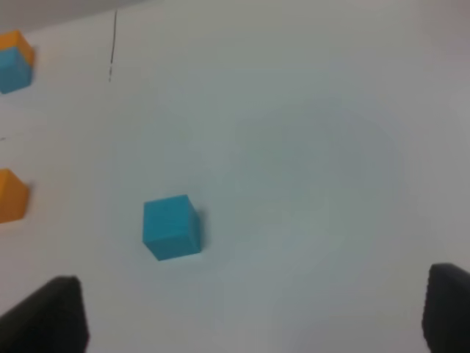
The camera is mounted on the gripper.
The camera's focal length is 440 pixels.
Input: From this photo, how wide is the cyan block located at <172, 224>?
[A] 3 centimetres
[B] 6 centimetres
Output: [B]
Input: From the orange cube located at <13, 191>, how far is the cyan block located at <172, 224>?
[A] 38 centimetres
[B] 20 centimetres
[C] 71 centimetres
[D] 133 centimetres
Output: [B]
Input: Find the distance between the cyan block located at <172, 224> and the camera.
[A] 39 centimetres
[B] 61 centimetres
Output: [A]
